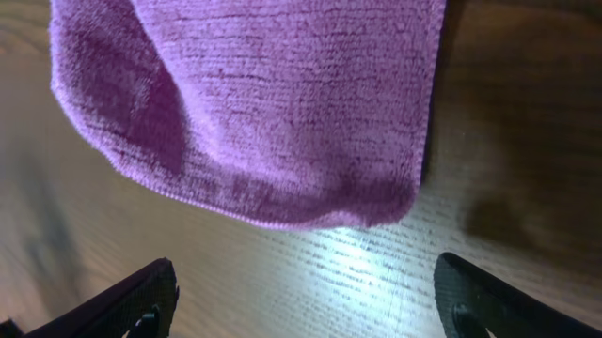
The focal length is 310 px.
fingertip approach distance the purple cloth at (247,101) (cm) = 5.4
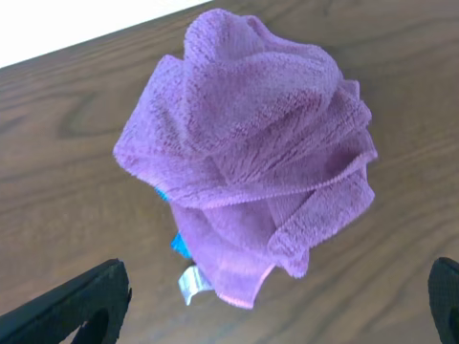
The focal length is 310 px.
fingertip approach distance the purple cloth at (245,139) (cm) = 11.6
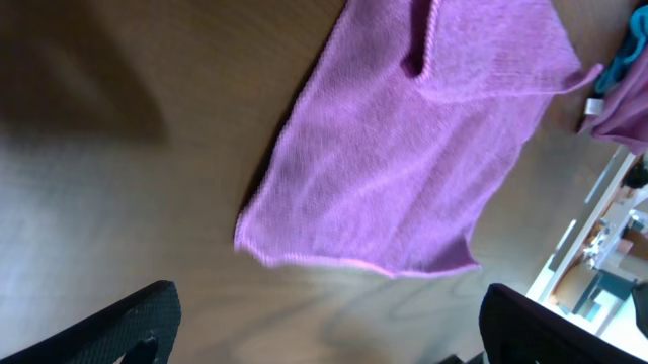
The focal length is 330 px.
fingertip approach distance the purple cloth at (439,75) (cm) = 13.7
